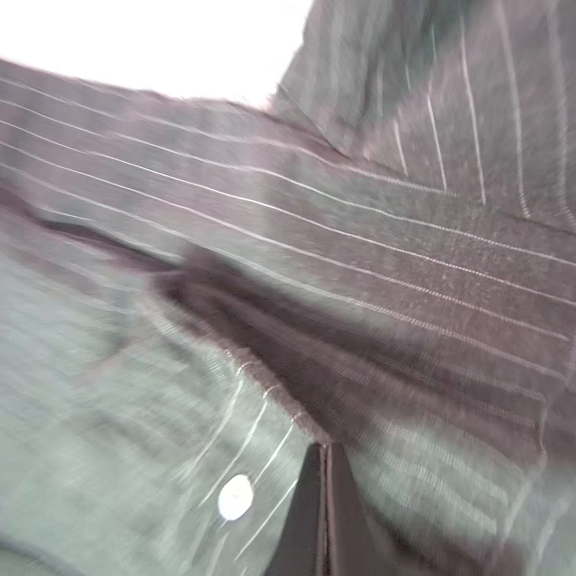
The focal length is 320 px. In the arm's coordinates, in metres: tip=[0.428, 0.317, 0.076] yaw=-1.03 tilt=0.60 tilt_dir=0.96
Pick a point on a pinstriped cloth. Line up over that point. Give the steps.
Pinstriped cloth: at (461, 267)
Spot straight below the gripper: (349, 417)
Offset right in the picture ~ 0.046 m
Offset up in the picture ~ 0.059 m
Picture right, in the arm's axes = (cos(yaw), sin(yaw)) = (cos(-1.03), sin(-1.03)) = (0.515, -0.857)
Picture up, in the arm's axes = (-sin(yaw), cos(yaw)) = (0.857, 0.515)
Move = offset right * picture right + offset up * picture up = 0.046 * (0.515, -0.857) + 0.059 * (0.857, 0.515) = (0.074, -0.009) m
New position = tip + move = (0.428, 0.317) + (0.074, -0.009) = (0.502, 0.308) m
Distance to move = sqrt(0.074**2 + (-0.009)**2) = 0.075 m
Lined up already (within 0.02 m)? 0.075 >= 0.02, so no
